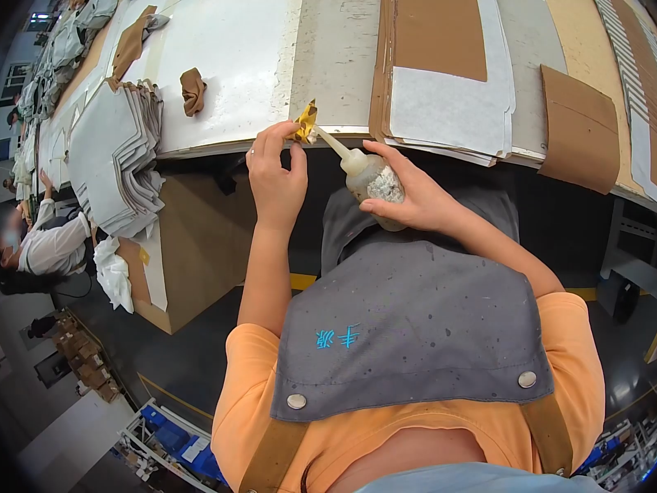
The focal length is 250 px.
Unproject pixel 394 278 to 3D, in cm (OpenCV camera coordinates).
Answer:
(6.0, 2.9, 22.4)

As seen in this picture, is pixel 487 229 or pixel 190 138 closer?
pixel 487 229

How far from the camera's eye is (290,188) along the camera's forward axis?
0.28 metres

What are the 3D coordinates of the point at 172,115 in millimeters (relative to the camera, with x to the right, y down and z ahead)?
(-334, -272, 406)

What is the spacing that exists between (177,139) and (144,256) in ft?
1.12

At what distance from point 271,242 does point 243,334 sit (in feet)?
0.38

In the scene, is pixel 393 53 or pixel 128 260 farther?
pixel 128 260

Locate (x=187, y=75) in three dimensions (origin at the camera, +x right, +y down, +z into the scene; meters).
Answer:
(-0.259, -0.306, 0.328)

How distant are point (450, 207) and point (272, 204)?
0.20 meters

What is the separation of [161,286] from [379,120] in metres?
0.64

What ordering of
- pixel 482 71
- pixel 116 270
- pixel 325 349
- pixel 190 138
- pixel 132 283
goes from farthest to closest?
pixel 132 283
pixel 116 270
pixel 190 138
pixel 482 71
pixel 325 349

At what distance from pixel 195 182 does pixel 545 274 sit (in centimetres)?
92.0

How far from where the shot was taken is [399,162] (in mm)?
273

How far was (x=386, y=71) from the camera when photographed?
0.935 ft

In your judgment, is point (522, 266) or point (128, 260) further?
point (128, 260)

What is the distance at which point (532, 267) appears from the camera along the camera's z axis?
250mm

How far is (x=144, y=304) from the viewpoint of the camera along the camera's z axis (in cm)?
61.9

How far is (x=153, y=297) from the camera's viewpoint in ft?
1.94

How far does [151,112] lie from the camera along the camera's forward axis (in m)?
0.37

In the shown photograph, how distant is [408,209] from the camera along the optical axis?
0.27 metres

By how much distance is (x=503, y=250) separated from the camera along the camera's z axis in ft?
0.84

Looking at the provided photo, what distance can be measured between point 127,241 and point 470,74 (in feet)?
2.87

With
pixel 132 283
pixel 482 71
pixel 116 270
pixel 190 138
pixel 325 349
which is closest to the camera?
pixel 325 349
